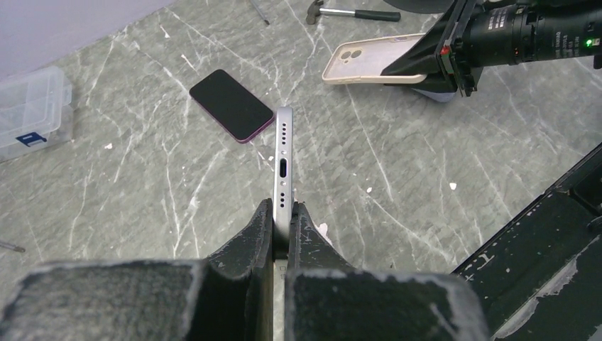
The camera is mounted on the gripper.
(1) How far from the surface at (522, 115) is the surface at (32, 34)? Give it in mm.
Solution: approx 814 mm
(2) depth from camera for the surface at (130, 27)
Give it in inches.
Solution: The surface at (130, 27) sits about 23.9 in away.
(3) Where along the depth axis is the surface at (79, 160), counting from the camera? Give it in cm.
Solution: Approximately 46.3 cm.
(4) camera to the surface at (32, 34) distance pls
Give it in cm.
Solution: It's 53.9 cm away.
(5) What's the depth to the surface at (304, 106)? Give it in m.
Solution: The surface at (304, 106) sits about 0.472 m away.
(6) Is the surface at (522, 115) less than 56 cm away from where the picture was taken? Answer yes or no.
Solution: Yes
